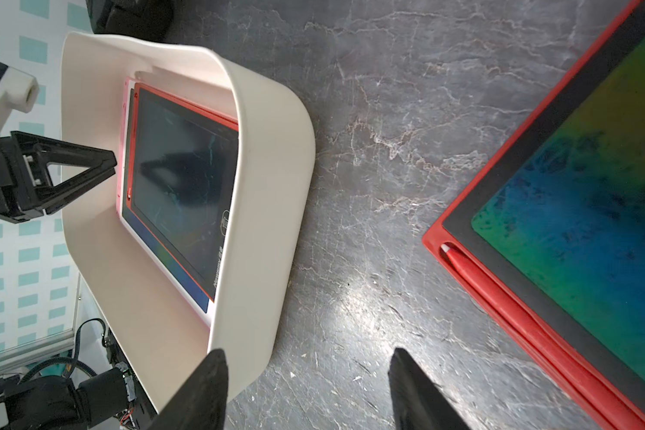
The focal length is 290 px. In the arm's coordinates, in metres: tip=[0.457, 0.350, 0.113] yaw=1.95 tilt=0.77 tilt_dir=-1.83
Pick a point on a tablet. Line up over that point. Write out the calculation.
Tablet: at (591, 219)
Where the gripper would land: (413, 294)
Error right in the picture ≈ 0.075 m
Error up in the picture ≈ 0.045 m
Picture right, in the arm's axes = (cos(yaw), sin(yaw)) = (cos(1.95), sin(1.95)) = (-0.370, 0.929)
Picture up, in the arm's axes = (-sin(yaw), cos(yaw)) = (-0.929, -0.370)
Move = error right × picture right + error up × picture up = 0.075 × (-0.370, 0.929) + 0.045 × (-0.929, -0.370) = (-0.070, 0.053) m
New position = tip + move = (0.457, 0.350) + (-0.070, 0.053) = (0.387, 0.403) m
Distance to move = √((-0.070)² + 0.053²) = 0.088 m
Lined up to begin with (within 0.02 m)? 0.088 ≥ 0.02, so no
